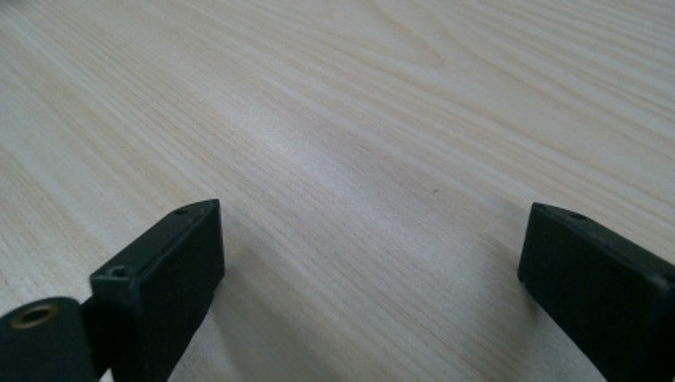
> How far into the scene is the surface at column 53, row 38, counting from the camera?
0.148 metres
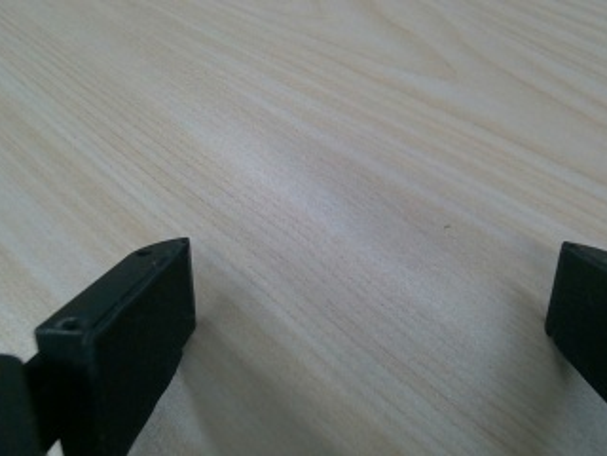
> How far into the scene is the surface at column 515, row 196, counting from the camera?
0.116 metres
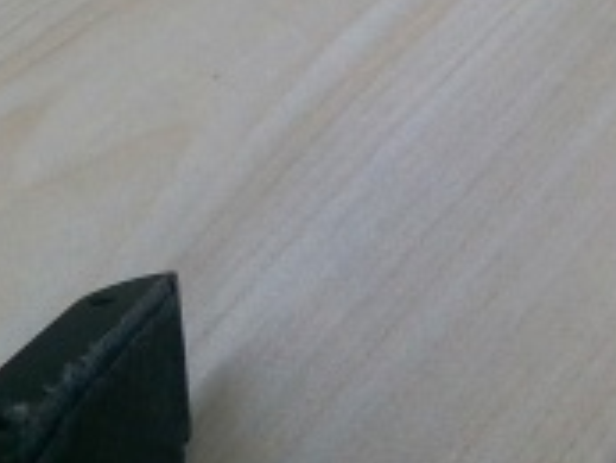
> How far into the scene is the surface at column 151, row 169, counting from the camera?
0.127 metres
